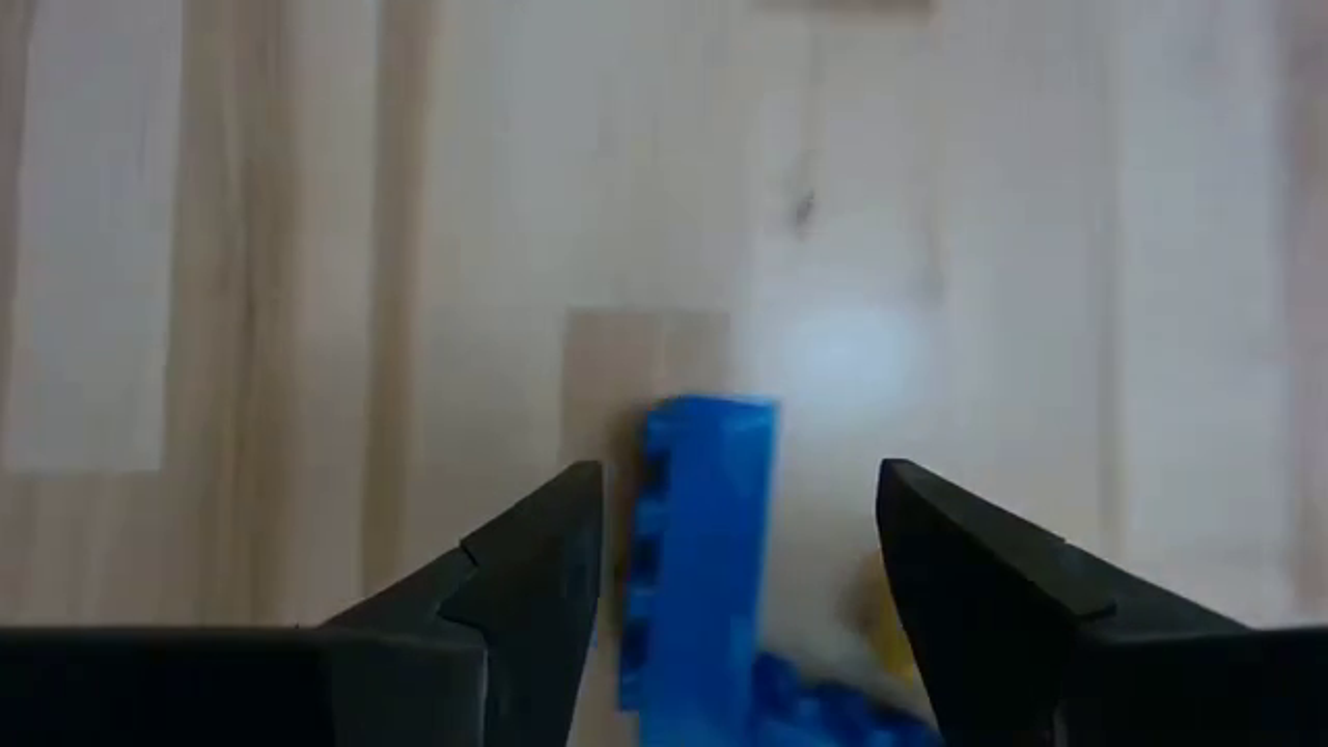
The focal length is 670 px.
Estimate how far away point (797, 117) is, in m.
0.16
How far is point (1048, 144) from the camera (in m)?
0.16
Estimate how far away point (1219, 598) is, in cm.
15.8
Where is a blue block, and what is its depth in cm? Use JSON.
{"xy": [702, 505], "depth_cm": 12.2}
